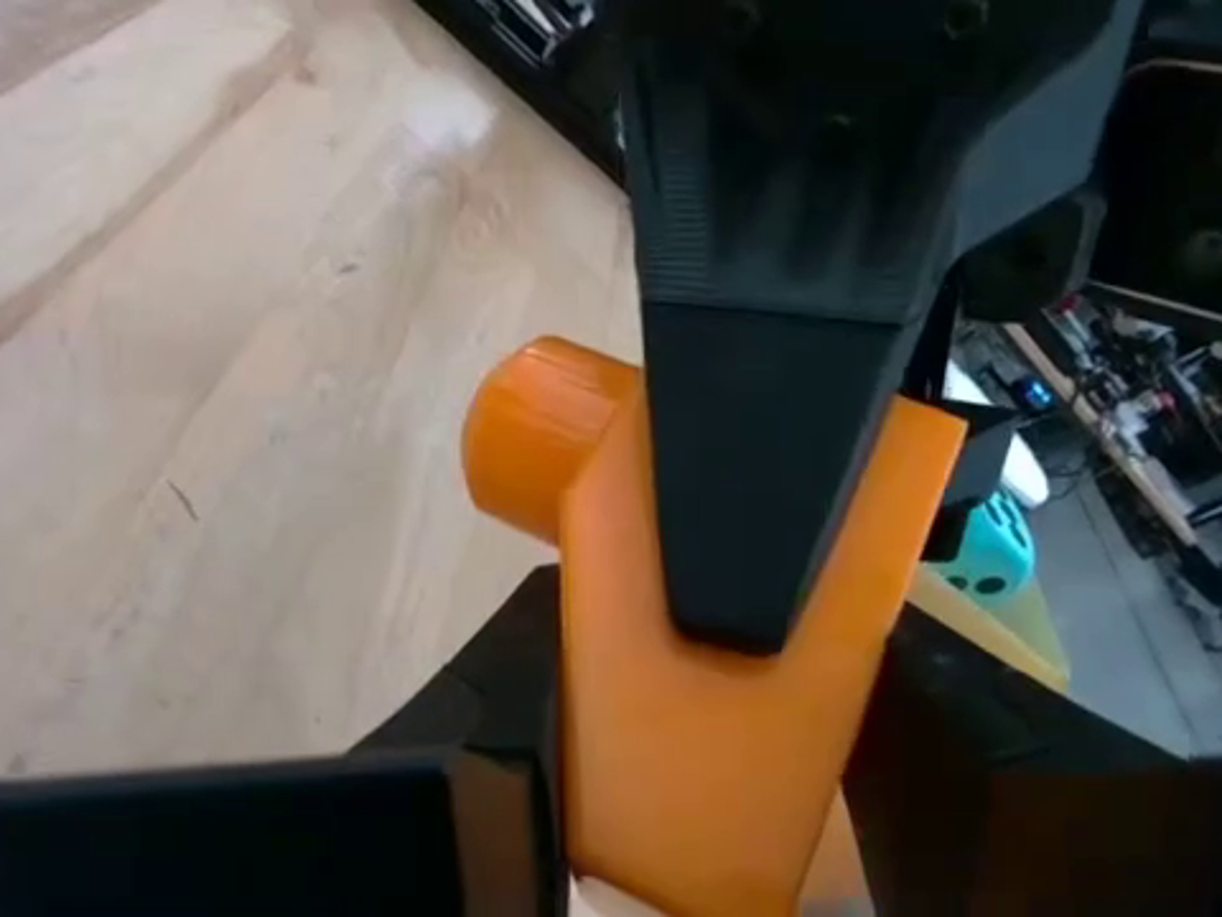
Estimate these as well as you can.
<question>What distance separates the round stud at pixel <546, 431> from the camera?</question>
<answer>roughly 0.099 m</answer>
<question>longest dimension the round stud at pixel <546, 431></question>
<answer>roughly 0.024 m</answer>
